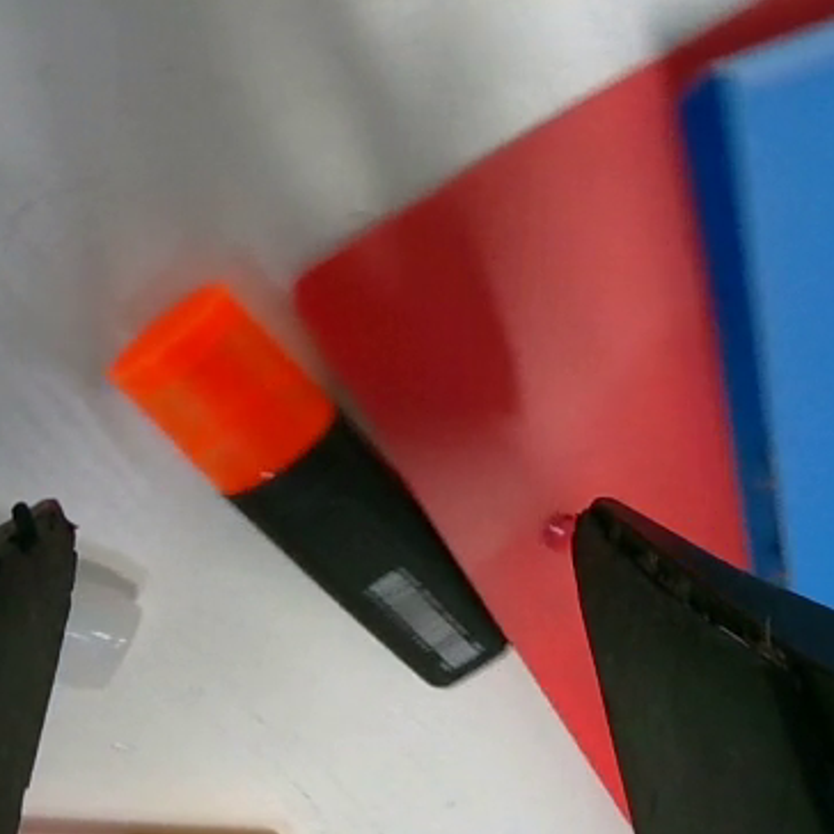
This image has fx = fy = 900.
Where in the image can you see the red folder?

column 551, row 319

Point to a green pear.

not in view

